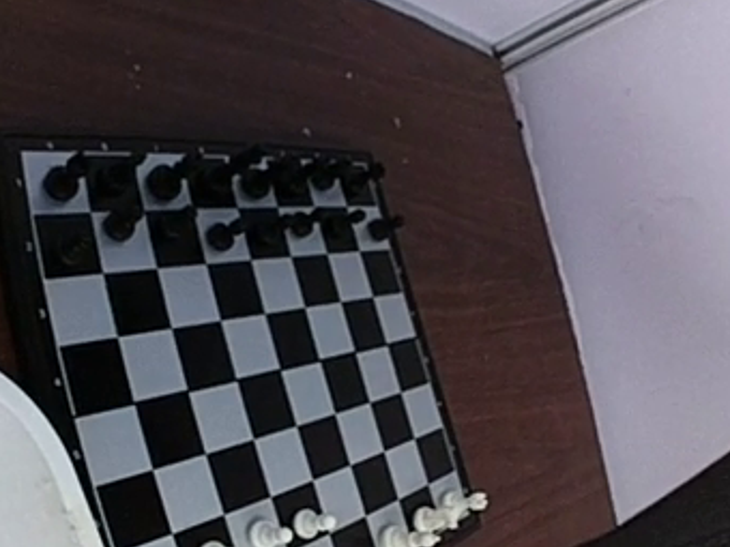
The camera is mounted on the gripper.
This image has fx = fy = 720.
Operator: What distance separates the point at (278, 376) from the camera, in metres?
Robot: 0.393 m
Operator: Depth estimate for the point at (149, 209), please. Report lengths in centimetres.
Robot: 36.5 cm
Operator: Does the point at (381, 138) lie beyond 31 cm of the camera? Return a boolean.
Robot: true
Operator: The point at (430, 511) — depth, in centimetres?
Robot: 43.3 cm
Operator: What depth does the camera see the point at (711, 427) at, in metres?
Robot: 0.656 m
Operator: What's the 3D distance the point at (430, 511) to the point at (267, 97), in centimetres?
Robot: 29.3 cm
